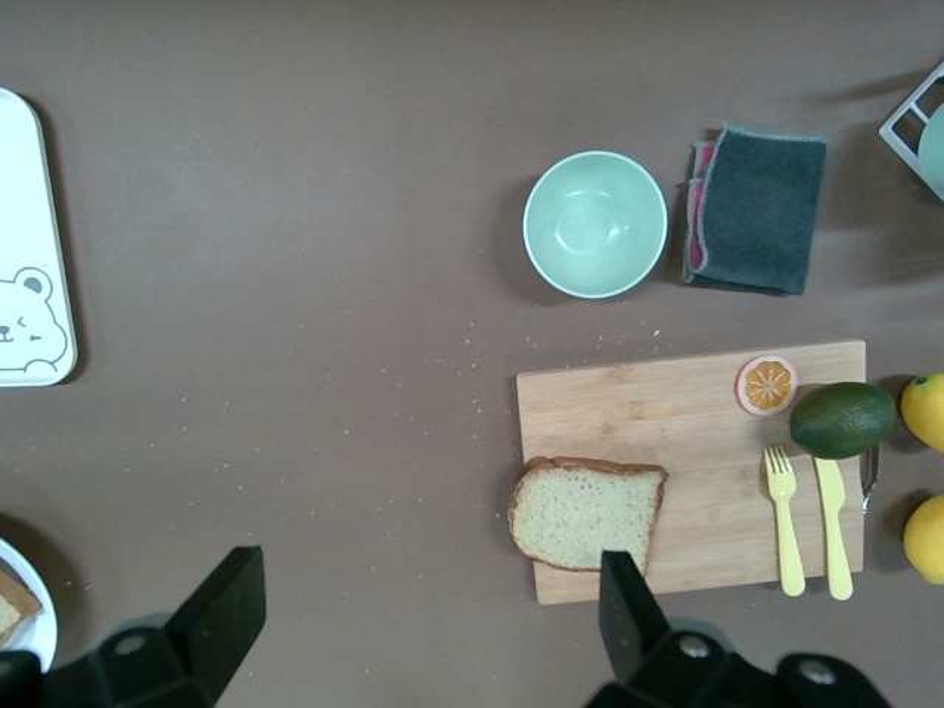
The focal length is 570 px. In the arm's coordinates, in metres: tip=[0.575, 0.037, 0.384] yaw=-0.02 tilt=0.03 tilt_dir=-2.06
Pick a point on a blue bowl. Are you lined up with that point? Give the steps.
Blue bowl: at (595, 213)
Where the gripper would land: (465, 362)
Offset right in the picture ≈ 0.118 m
Offset up in the picture ≈ 0.136 m
Picture right, in the arm's axes = (cos(yaw), sin(yaw)) = (cos(-0.02), sin(-0.02)) = (1.000, -0.020)
Picture up, in the arm's axes = (-sin(yaw), cos(yaw)) = (0.020, 1.000)
Move = offset right × picture right + offset up × picture up = 0.118 × (1.000, -0.020) + 0.136 × (0.020, 1.000) = (0.121, 0.134) m
Goal = tip + move = (0.575, 0.037) + (0.121, 0.134) = (0.696, 0.171) m
Length of the move = √(0.121² + 0.134²) = 0.181 m
Lined up (within 0.02 m)? 0.181 ≥ 0.02, so no
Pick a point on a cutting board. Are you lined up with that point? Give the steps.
Cutting board: at (670, 413)
Where the gripper would land: (465, 362)
Offset right in the picture ≈ 0.195 m
Offset up in the picture ≈ -0.050 m
Picture right, in the arm's axes = (cos(yaw), sin(yaw)) = (cos(-0.02), sin(-0.02)) = (1.000, -0.020)
Picture up, in the arm's axes = (-sin(yaw), cos(yaw)) = (0.020, 1.000)
Move = offset right × picture right + offset up × picture up = 0.195 × (1.000, -0.020) + (-0.050) × (0.020, 1.000) = (0.194, -0.054) m
Goal = tip + move = (0.575, 0.037) + (0.194, -0.054) = (0.769, -0.017) m
Length of the move = √(0.194² + (-0.054)²) = 0.201 m
Lined up (within 0.02 m)? 0.201 ≥ 0.02, so no
